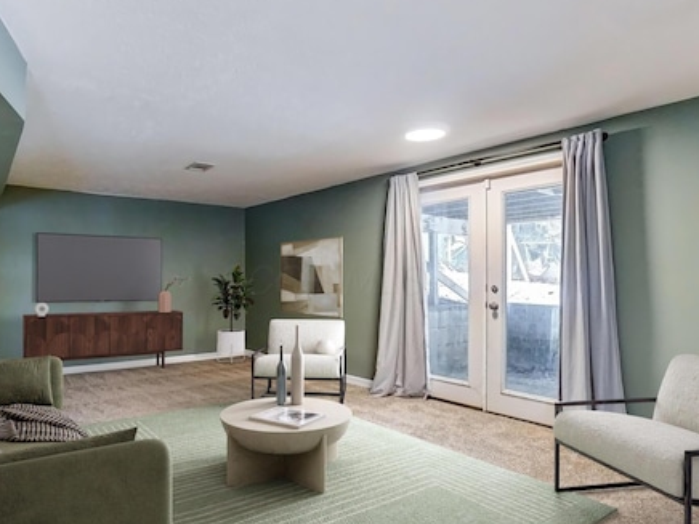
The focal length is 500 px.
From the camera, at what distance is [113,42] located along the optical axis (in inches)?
92.2

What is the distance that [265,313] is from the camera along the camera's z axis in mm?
7099

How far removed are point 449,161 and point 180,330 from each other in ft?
13.3

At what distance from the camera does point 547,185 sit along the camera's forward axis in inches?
160

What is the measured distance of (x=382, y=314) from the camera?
5.17 m

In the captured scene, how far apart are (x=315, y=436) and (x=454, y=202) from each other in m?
2.86

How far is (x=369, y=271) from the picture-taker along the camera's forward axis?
5.50 m

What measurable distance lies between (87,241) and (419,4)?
5.58 meters

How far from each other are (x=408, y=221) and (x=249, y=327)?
3507mm

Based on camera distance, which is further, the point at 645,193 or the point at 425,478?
the point at 645,193

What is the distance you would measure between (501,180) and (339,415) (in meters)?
2.55

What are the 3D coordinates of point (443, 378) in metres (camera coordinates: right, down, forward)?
(0.89, 1.13, 4.81)

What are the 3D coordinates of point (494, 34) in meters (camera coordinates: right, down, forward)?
(0.66, -1.04, 2.37)

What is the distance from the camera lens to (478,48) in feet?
8.22

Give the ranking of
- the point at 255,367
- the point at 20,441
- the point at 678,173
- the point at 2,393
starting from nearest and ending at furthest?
the point at 20,441 < the point at 2,393 < the point at 678,173 < the point at 255,367

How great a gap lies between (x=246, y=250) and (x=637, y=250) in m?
5.43

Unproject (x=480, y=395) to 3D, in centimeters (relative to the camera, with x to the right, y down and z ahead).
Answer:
(115, 119, 447)

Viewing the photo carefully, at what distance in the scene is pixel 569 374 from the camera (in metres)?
3.69

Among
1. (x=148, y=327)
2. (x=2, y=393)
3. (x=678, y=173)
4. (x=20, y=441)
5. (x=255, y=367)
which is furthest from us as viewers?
(x=148, y=327)

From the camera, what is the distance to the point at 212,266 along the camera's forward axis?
288 inches

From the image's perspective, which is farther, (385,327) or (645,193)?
(385,327)

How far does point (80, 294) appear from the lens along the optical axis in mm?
6168

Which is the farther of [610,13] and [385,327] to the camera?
[385,327]
